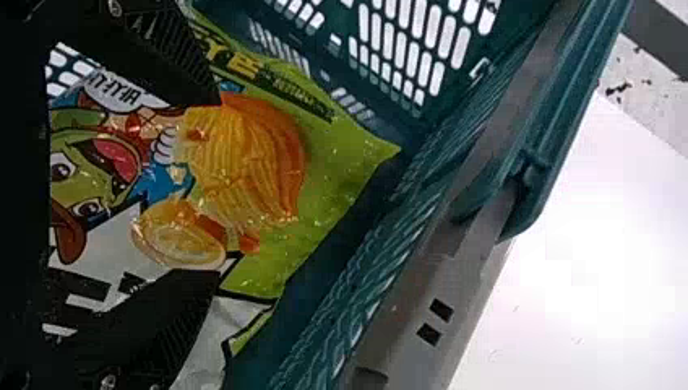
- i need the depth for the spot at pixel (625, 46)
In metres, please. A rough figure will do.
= 1.48
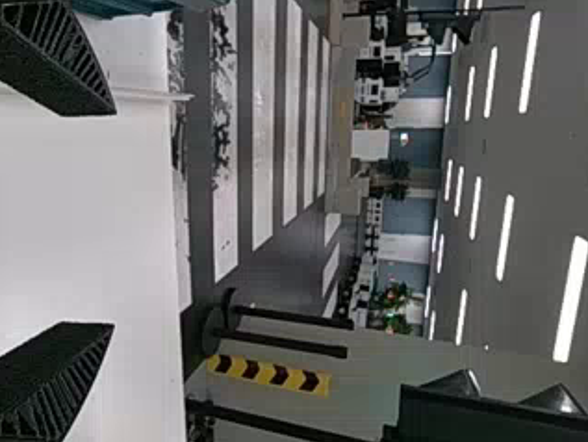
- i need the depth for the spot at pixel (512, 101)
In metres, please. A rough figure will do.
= 6.31
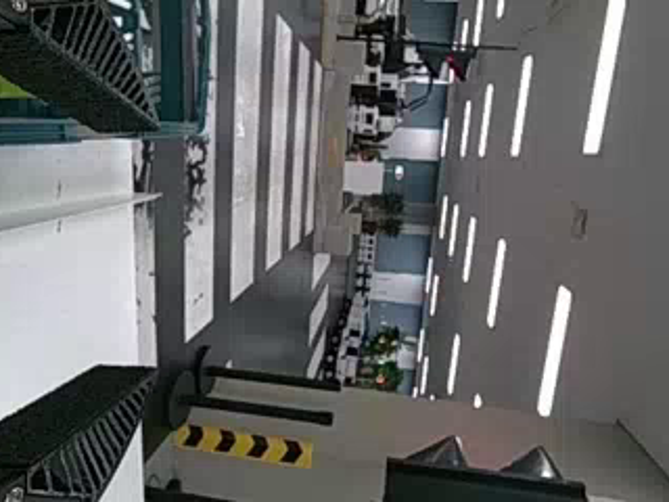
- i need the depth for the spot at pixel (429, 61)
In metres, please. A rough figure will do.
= 6.04
